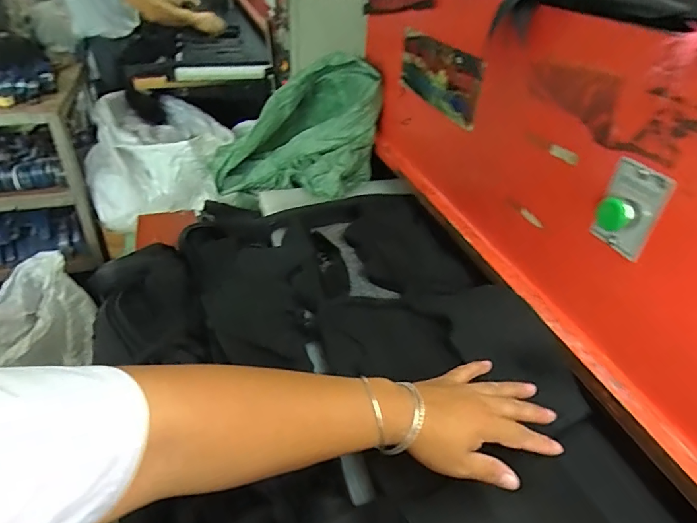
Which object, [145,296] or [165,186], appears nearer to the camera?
[145,296]

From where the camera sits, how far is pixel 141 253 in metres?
0.73

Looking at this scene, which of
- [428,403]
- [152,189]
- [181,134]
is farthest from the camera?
[181,134]

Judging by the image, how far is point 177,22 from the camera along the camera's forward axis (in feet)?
5.94

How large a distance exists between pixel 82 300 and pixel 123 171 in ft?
1.46

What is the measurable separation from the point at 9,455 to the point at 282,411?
6.76 inches

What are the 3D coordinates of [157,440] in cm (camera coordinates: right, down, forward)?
(-12.6, 11.8, 30.1)

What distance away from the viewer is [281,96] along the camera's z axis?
104.1cm

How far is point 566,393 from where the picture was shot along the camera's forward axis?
21.21 inches

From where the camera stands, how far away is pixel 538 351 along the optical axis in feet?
1.82

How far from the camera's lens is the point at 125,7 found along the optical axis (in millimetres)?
1559

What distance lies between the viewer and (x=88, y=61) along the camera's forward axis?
5.435 ft

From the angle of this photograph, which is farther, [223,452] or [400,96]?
[400,96]

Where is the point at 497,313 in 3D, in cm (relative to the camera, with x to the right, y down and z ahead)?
(19.3, 6.8, 59.1)

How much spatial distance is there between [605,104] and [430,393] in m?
0.34

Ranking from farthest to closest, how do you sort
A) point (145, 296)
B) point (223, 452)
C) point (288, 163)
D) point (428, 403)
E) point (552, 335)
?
point (288, 163) > point (145, 296) > point (552, 335) > point (428, 403) > point (223, 452)

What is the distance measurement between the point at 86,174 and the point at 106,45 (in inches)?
17.66

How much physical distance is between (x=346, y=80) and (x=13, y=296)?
125.6 centimetres

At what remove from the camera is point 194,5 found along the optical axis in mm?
1900

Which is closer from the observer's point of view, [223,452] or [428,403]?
[223,452]

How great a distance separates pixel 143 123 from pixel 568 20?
5.404 feet

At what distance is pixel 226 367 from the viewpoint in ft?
1.16

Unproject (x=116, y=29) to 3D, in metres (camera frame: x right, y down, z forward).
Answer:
(-0.814, -0.814, 1.604)
